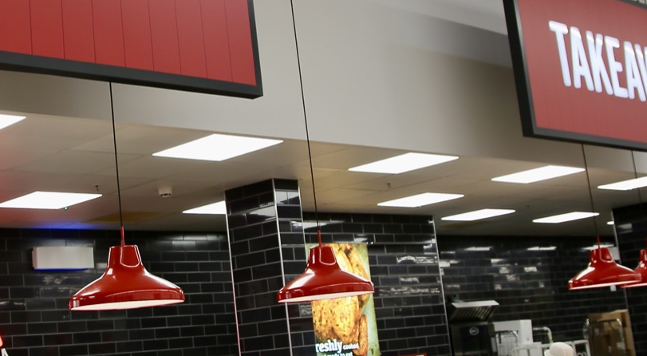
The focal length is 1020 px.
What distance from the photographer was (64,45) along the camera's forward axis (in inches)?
168

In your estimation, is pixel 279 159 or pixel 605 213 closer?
pixel 279 159

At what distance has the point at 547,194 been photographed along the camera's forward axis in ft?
34.6

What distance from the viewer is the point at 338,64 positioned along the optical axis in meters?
6.71

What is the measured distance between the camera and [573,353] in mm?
8351

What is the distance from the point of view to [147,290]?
4.45m

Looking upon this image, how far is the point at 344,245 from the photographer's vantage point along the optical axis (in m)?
10.0

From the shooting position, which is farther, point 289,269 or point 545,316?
point 545,316

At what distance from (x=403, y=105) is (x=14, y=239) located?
359 cm

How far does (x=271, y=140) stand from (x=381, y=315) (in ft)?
15.2

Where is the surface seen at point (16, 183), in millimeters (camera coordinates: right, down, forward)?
(-2037, 42, 6562)

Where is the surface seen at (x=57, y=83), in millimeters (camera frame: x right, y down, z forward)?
(-1332, -473, 4969)

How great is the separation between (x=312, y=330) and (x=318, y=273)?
222 centimetres

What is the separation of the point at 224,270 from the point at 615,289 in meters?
7.28

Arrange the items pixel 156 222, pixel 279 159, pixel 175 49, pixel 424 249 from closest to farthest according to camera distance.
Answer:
pixel 175 49 < pixel 279 159 < pixel 156 222 < pixel 424 249

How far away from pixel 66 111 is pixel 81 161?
1.16 meters

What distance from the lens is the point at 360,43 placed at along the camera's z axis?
22.8 ft

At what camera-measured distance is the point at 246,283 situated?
7.47m

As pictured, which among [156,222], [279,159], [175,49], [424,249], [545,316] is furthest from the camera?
[545,316]

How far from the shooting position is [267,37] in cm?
620

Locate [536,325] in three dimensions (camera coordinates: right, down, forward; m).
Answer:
(2.74, 1.92, 14.15)

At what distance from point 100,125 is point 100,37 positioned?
3.06 feet

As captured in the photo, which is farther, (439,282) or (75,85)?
(439,282)
